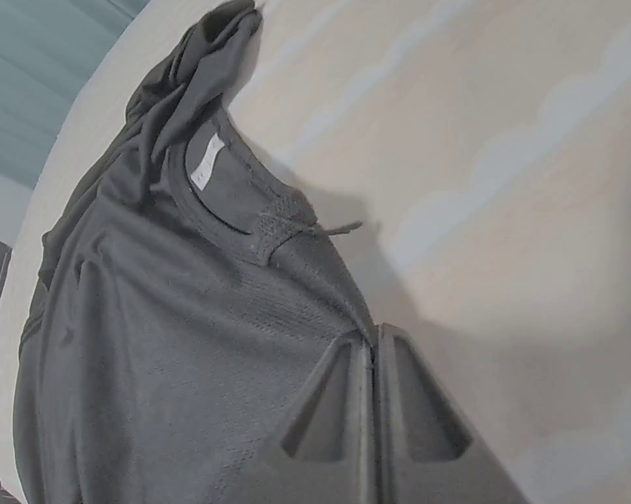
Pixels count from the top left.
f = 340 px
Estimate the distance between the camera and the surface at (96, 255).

roughly 250 millimetres

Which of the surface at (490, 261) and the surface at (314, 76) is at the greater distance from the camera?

the surface at (314, 76)

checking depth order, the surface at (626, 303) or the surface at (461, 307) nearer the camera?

the surface at (626, 303)

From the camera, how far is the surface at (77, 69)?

roughly 1438 millimetres

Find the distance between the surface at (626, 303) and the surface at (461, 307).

roughly 42 millimetres

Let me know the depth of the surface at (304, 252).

roughly 118 millimetres

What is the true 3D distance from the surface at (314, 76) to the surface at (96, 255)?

roughly 218 millimetres

